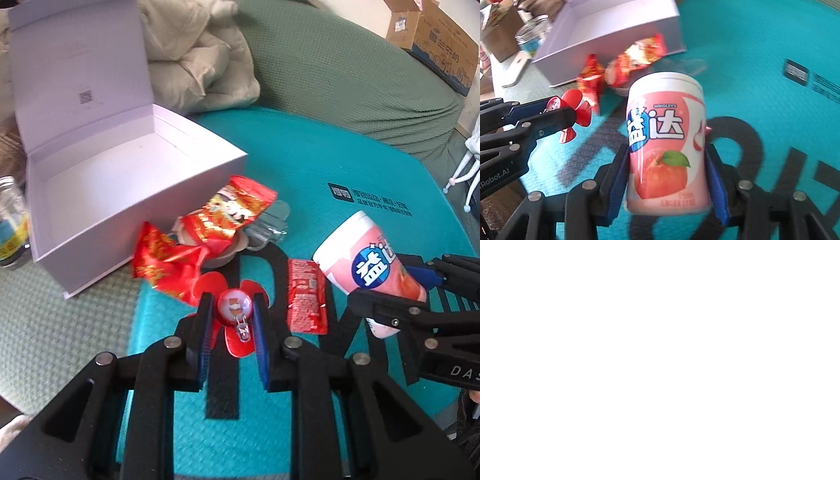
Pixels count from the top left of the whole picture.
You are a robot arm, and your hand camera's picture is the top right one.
width of the gum bottle at <666, 147> - 4.2cm
the gum bottle at <666, 147> depth (from camera) - 9.4cm
